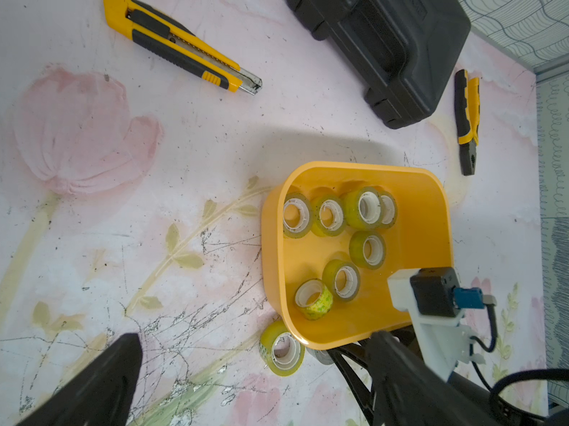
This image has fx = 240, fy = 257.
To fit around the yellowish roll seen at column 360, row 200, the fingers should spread 47 mm.
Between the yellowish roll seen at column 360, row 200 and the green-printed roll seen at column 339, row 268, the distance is 81 mm.
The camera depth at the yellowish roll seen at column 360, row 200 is 297 mm.
